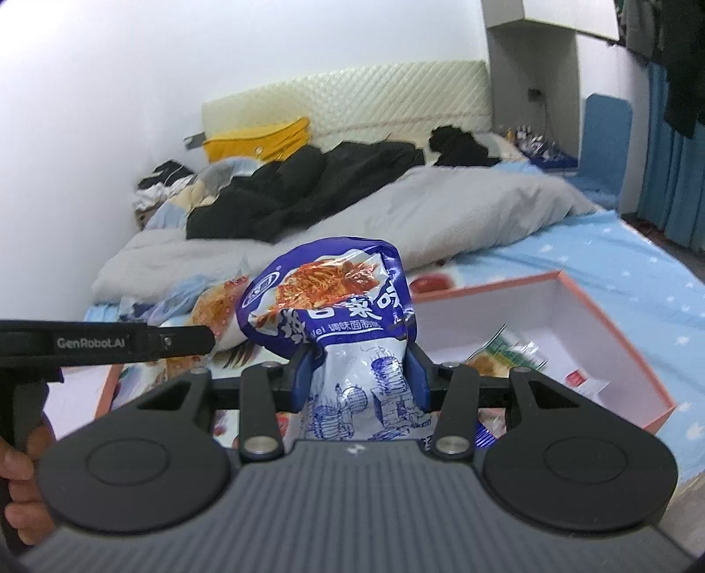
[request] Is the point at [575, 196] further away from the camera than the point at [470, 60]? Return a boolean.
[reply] false
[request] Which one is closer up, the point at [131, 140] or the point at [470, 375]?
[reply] The point at [470, 375] is closer.
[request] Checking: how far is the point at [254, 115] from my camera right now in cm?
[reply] That's 175.4 cm.
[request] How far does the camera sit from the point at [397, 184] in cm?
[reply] Estimated at 90.7 cm.
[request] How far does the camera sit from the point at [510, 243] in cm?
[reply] It's about 75.8 cm away.
